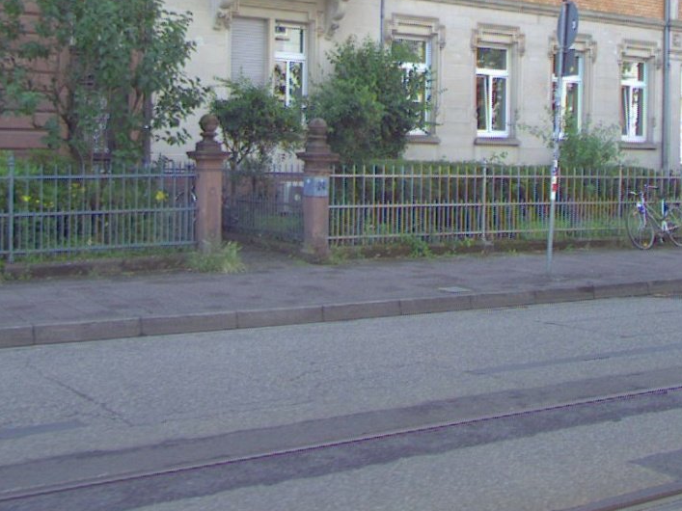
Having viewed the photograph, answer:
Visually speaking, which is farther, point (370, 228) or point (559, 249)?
point (559, 249)

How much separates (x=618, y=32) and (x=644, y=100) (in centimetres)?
206

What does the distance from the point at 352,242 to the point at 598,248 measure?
13.3 feet

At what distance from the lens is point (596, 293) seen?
38.6 ft

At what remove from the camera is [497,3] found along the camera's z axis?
22399 mm

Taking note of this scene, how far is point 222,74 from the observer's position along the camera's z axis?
15.3 meters

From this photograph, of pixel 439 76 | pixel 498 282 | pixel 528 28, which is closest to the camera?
pixel 498 282

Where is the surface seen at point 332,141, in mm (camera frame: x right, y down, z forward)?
(-142, -1612, 13843)

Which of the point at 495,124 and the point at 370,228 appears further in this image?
the point at 495,124

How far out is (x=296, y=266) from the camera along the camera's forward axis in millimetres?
11747

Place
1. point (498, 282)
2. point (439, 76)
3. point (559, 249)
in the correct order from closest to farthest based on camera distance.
1. point (498, 282)
2. point (559, 249)
3. point (439, 76)

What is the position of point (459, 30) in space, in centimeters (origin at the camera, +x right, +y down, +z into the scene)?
(275, -502, 2186)

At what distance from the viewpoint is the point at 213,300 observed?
9.53 m

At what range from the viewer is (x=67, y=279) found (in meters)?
10.5

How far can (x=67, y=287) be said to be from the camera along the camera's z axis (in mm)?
9955

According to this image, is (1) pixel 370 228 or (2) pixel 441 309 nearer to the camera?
(2) pixel 441 309

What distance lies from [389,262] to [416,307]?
2.20 metres

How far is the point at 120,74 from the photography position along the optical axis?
451 inches

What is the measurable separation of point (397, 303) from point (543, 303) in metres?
1.59

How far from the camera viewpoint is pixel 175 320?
9.02 metres

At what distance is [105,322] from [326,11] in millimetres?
12236

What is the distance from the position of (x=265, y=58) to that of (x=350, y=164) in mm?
5732

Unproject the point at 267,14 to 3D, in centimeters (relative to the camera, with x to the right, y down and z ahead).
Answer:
(-150, -470, 1897)
